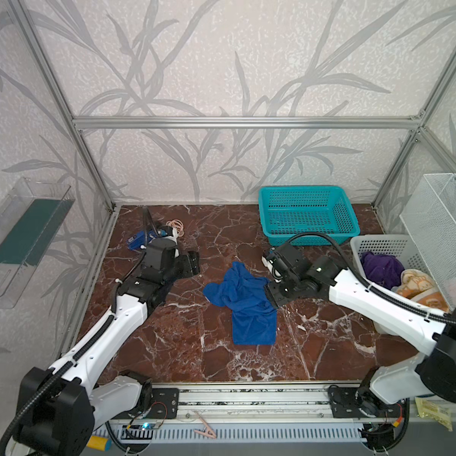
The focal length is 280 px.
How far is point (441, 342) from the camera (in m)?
0.41
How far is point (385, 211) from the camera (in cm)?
125.0
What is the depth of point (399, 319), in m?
0.46
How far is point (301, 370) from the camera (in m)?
0.82
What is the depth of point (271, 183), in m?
1.22
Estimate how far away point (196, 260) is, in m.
0.76
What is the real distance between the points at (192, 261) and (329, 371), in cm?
51.2
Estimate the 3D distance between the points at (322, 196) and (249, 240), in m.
0.37
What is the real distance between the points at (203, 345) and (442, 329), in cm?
62.9
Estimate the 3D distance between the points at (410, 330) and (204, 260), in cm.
73.2
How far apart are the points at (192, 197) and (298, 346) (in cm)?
76.3
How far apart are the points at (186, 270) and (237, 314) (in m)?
0.27
